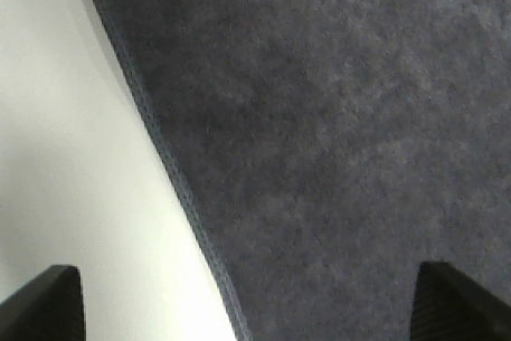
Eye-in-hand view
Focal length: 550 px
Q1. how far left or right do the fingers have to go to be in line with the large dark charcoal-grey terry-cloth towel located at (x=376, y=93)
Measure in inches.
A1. Should be 2.2 in to the right.

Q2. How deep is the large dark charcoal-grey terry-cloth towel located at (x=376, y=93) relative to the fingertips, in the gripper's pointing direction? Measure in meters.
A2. Something like 0.128 m.

